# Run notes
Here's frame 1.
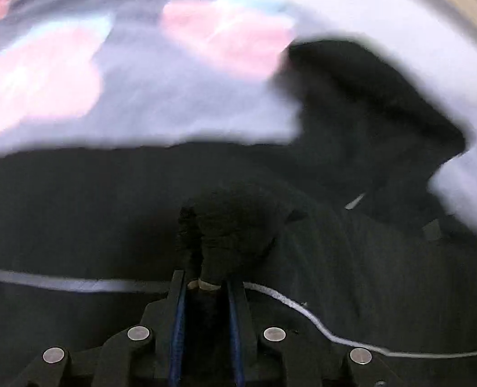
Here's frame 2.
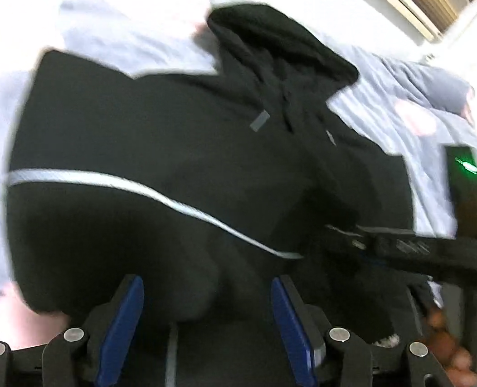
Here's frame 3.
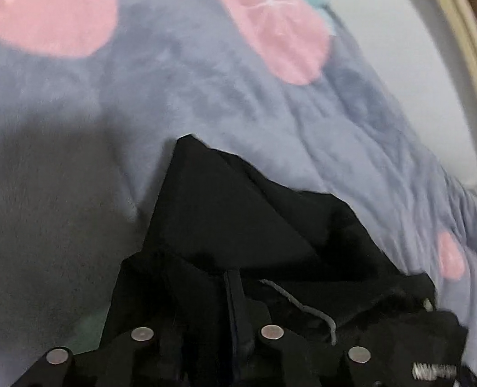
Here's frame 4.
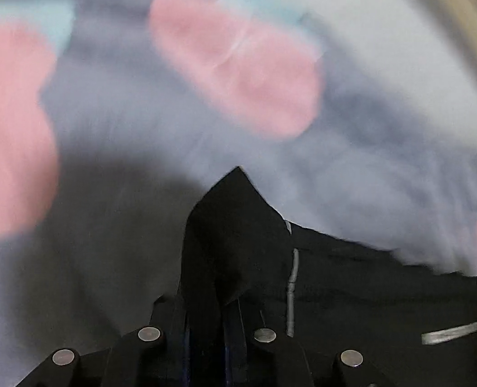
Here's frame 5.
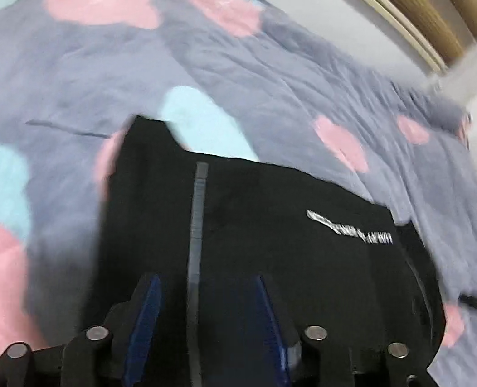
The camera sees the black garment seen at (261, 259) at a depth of 23.3 centimetres.
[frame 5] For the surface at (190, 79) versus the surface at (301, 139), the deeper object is the surface at (301, 139).
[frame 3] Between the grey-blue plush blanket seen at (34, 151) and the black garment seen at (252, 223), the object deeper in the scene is the black garment.
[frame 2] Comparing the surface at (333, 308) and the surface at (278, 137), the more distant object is the surface at (278, 137).
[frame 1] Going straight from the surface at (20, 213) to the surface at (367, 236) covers 27.9 centimetres.
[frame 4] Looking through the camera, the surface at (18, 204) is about 12.8 centimetres away.
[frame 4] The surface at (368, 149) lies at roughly 34.3 centimetres from the camera.
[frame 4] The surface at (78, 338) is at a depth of 12.2 centimetres.
